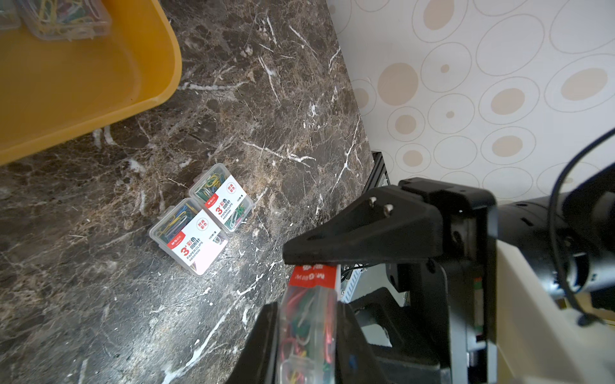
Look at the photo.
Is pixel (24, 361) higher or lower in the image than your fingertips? Lower
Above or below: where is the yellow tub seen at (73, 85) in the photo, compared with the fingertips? Above
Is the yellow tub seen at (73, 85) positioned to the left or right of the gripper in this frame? Left
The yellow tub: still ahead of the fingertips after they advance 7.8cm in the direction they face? Yes
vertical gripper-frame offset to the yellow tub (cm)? 8.1cm up
